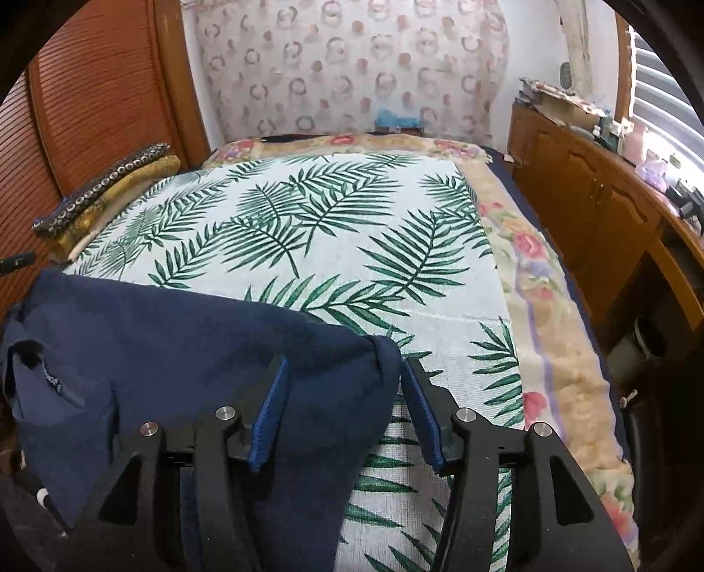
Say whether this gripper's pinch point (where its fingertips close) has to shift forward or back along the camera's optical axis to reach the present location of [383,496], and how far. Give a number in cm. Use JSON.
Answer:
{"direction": "back", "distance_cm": 3.7}

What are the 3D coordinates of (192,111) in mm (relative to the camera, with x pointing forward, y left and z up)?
(1557, 1218, 1450)

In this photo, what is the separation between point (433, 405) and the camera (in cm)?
8.2

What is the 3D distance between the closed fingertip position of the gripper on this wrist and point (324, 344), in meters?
0.016

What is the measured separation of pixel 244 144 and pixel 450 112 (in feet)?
4.621

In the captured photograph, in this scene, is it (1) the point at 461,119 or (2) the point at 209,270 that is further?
(1) the point at 461,119

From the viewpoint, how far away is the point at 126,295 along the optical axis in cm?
17.0

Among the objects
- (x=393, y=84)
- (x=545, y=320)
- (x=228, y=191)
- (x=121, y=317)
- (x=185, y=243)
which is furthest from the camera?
(x=393, y=84)

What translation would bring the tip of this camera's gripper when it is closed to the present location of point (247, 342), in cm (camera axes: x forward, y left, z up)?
(0.7, 5.3, 1.0)

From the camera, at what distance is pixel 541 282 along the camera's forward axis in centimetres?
50.4

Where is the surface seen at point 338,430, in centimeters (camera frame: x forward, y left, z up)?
(10.8, 0.3, -6.1)

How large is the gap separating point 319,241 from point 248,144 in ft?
4.511

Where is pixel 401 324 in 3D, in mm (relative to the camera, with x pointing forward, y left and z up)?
(155, -33, -19)

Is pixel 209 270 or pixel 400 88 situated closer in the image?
pixel 209 270

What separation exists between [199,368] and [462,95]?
2.110 meters

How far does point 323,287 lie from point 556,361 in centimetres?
45.9

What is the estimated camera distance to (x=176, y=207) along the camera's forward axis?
0.300 meters

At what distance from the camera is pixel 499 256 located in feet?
1.865

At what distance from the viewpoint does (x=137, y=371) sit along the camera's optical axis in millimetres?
129

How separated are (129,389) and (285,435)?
110 millimetres

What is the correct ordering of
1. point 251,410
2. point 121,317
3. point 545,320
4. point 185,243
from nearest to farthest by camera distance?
point 251,410, point 121,317, point 185,243, point 545,320

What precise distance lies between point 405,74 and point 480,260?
1942 mm

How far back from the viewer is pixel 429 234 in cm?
20.9

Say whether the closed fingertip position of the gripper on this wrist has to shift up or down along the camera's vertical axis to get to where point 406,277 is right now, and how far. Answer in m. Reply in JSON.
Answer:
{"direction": "up", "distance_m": 0.046}

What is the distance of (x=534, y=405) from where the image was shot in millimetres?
331

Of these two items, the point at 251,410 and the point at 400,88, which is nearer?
the point at 251,410

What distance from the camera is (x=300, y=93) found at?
159.0 centimetres
